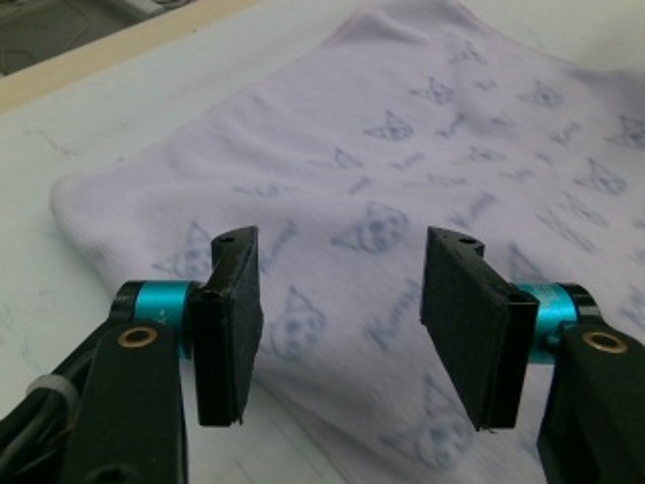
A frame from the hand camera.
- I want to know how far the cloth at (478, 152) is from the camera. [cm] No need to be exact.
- 27 centimetres
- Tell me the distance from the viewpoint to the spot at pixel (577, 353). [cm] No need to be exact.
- 7 centimetres
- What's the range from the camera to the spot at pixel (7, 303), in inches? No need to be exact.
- 8 inches
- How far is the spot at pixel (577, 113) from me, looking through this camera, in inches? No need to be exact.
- 12 inches
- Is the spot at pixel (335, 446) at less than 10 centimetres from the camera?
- No
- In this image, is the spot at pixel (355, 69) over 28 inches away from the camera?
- No
